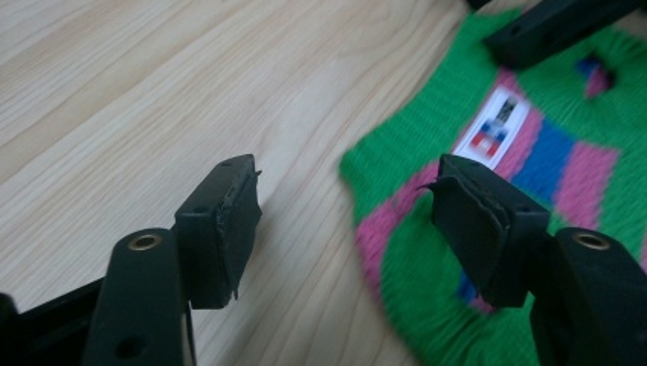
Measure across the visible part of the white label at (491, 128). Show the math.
Physical span ≈ 1.5 cm
Opposite edges: (476, 118), (512, 142)
Apparent span = √((512 - 476)² + (142 - 118)²) = 43 px
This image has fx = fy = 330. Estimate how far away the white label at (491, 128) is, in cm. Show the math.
Depth = focal length × physical span / apparent span = 330 × 1.5 / 43 = 11.5 cm
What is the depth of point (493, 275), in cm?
7.0
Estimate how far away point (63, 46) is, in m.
0.138
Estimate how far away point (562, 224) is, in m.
0.109
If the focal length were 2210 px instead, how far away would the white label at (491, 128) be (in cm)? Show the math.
Depth = focal length × physical span / apparent span = 2210 × 1.5 / 43 = 77.1 cm
